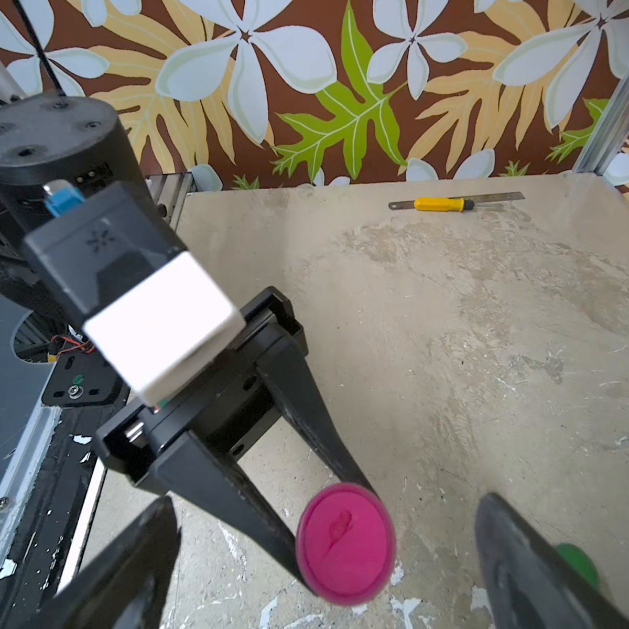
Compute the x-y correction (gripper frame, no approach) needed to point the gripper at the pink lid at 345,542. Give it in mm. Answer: right: 6, down: 26
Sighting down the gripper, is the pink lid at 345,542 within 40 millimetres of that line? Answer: Yes.
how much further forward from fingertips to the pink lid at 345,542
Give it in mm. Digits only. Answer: 9
